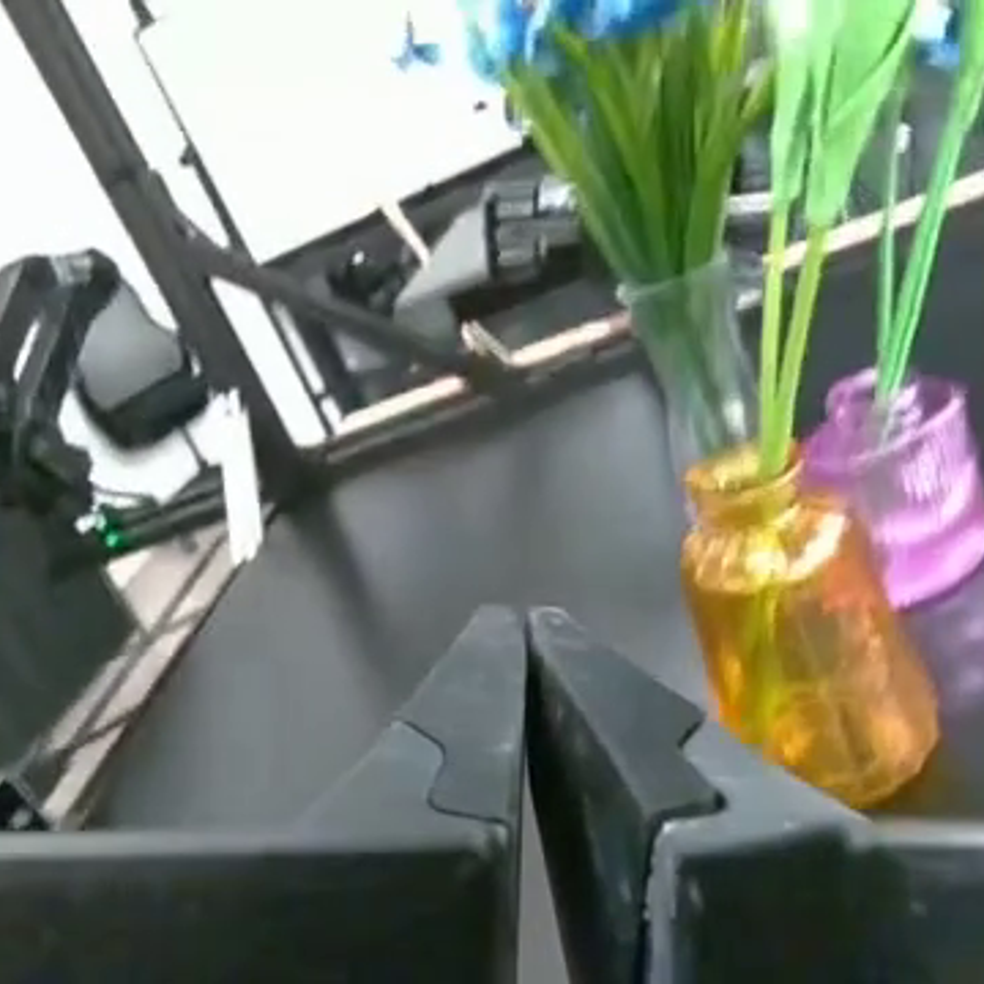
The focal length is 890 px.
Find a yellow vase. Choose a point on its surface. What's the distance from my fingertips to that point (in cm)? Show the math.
Where the fingertips would meet: pixel (537, 645), depth ~ 10.9 cm
Yellow vase: pixel (826, 698), depth ~ 26.2 cm
Ahead = object depth - fingertip depth = 26.2 - 10.9 = 15.3 cm
Right of the fingertips ~ 10.0 cm
Down from the fingertips ~ 4.2 cm
Total distance = sqrt(ahead**2 + right**2 + down**2) = sqrt(15.3**2 + 10.0**2 + 4.2**2) = 18.8 cm
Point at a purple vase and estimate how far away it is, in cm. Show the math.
Location: (892, 455)
Edges: (870, 369), (921, 599)
Size in pixels = sqrt((921 - 870)**2 + (599 - 369)**2) = 236 px
True size ~ 9.2 cm
Distance = focal length * true size / size in pixels = 890 * 9.2 / 236 = 34.7 cm
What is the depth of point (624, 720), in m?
0.074
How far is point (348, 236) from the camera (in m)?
3.340
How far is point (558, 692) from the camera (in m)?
0.083
